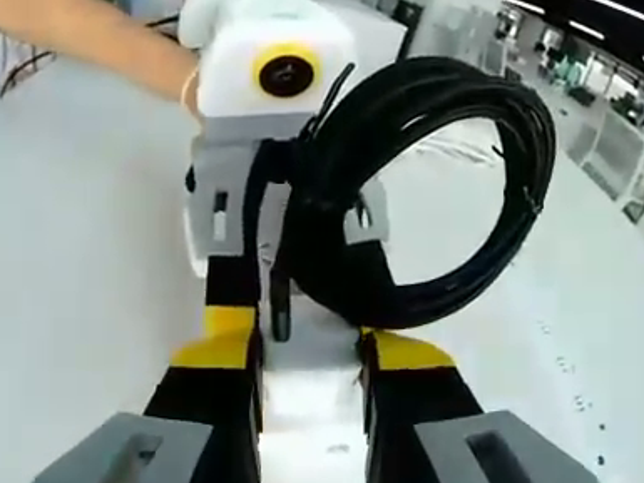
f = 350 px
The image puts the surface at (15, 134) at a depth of 25.6 cm.
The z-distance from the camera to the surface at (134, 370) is 16.8 cm.
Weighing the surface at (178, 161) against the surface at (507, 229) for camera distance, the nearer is the surface at (507, 229).
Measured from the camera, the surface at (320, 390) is 12.2 cm away.
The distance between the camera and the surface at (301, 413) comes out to 13.3 cm.
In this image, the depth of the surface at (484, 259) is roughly 12.2 cm.
